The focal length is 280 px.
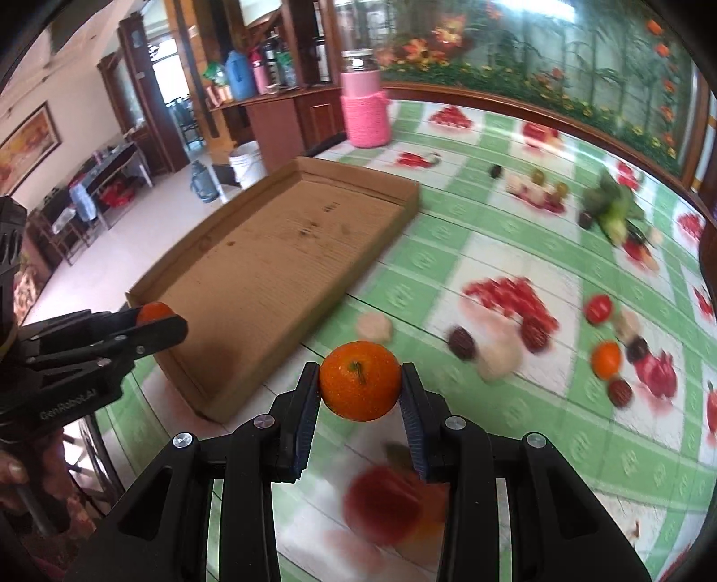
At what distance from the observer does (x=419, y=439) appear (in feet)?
0.243

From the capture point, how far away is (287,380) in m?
0.197

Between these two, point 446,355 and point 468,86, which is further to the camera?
point 468,86

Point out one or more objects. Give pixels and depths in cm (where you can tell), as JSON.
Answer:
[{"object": "green fruit-print tablecloth", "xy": [448, 251], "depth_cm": 25.9}, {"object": "tomato", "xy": [598, 309]}, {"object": "pink yarn-wrapped jar", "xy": [364, 112], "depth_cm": 37.8}, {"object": "tray", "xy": [269, 264], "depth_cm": 27.1}]

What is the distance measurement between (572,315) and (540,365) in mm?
69

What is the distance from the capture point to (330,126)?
4.200 feet

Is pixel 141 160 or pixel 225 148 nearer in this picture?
pixel 225 148

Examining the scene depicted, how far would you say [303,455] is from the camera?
0.245 feet

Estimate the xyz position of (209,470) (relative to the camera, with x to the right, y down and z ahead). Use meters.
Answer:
(-0.043, 0.050, 0.061)

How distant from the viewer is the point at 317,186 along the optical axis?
36.0 centimetres

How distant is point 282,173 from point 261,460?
1.230ft

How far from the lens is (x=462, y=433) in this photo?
2.68 inches

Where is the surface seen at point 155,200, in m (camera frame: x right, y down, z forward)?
(-2.198, -1.074, 2.284)

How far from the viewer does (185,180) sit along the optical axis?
242.6 cm

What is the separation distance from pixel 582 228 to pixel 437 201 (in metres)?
0.209

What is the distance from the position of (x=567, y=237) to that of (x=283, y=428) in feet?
1.157

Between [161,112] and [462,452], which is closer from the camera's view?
[462,452]

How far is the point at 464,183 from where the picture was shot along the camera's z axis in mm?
337
